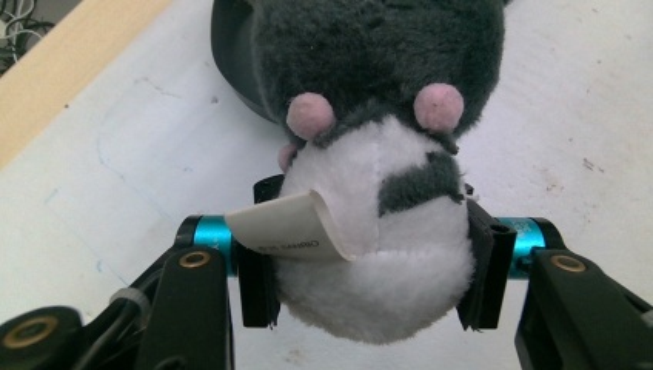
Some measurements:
shallower of point column 51, row 40 and point column 77, row 228: Point column 77, row 228.
true distance point column 601, row 261 to point column 445, row 221: 23.0 cm.
further back: point column 445, row 221 or point column 601, row 261: Point column 601, row 261.
estimated depth of point column 159, row 141: 25.8 cm.
camera range to point column 610, row 178: 23.9 cm.
direct distance point column 77, row 228–point column 70, row 22: 19.9 cm.
estimated depth of point column 70, row 22: 30.6 cm.
